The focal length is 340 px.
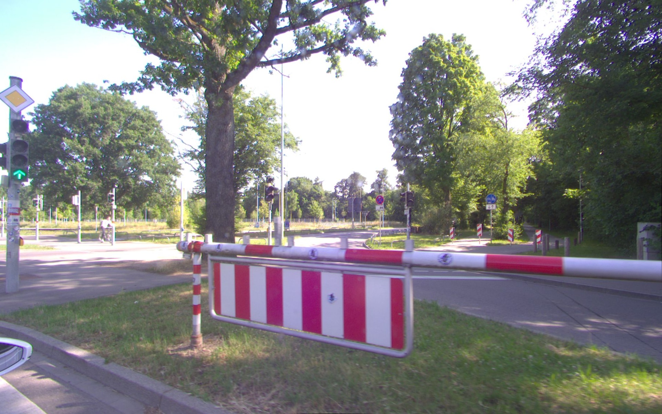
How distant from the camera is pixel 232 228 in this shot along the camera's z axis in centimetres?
1059

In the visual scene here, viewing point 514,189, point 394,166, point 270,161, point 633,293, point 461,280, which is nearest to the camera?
point 633,293

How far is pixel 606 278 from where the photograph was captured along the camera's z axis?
9238mm

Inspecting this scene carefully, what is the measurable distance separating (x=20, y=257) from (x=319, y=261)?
1239cm

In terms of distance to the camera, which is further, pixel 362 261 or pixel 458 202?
pixel 458 202

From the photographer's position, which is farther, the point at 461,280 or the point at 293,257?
the point at 293,257

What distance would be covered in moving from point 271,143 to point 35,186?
3546cm

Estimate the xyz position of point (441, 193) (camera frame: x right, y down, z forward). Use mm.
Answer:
(13137, -2305, 40262)

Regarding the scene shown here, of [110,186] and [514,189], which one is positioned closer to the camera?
[514,189]

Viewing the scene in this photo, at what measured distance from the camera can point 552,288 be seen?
8.68m

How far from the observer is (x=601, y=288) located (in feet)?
26.8

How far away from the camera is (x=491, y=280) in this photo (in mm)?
9793

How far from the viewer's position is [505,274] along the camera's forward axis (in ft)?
34.8

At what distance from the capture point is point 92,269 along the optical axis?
9792mm

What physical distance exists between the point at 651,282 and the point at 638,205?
4811 mm

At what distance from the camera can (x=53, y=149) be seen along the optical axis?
147ft

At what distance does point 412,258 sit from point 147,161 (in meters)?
43.7

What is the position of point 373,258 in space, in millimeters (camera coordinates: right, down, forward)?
(1888, 1966, 15220)

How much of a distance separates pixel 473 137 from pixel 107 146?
45769 millimetres

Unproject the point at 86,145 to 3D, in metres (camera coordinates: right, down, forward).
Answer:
(-31.97, -8.47, 44.08)

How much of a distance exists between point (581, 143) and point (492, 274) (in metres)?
5.93

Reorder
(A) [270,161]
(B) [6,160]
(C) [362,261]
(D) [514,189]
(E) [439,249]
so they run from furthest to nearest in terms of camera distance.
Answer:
(A) [270,161] → (D) [514,189] → (E) [439,249] → (C) [362,261] → (B) [6,160]

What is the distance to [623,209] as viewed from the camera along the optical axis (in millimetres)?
12919
